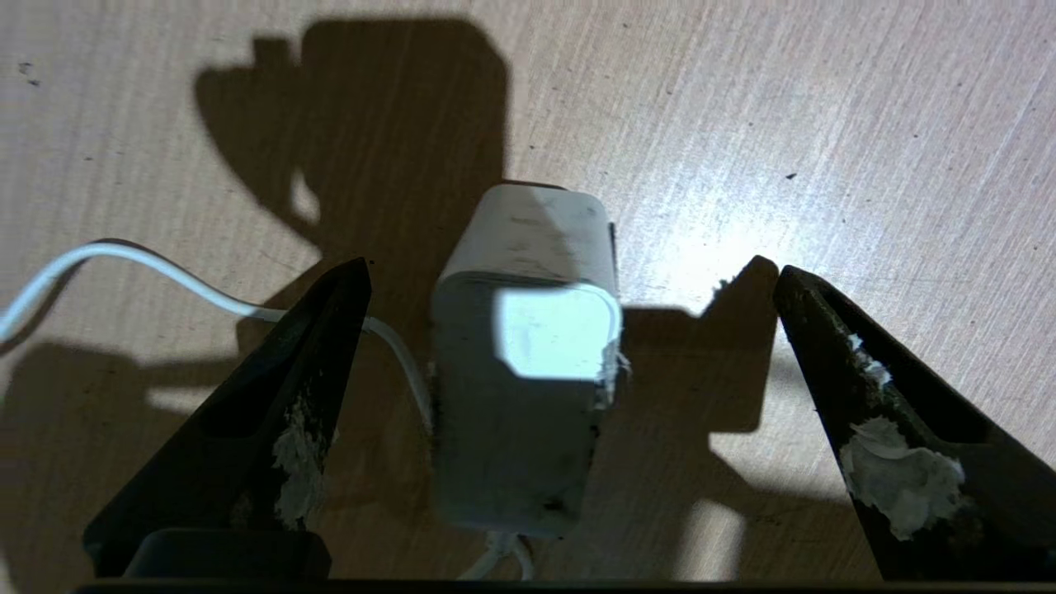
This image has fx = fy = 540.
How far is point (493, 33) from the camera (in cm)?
12.4
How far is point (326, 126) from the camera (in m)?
0.130
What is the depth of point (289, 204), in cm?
13.4
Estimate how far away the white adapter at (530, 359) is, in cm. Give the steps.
True span ≈ 2.9 cm
Edge pixels: (435, 350), (616, 369)
Span in pixels = √((616 - 435)² + (369 - 350)²) = 182 px
Distance from the camera = focal length × true span / span in pixels = 540 × 2.9 / 182 = 8.6 cm
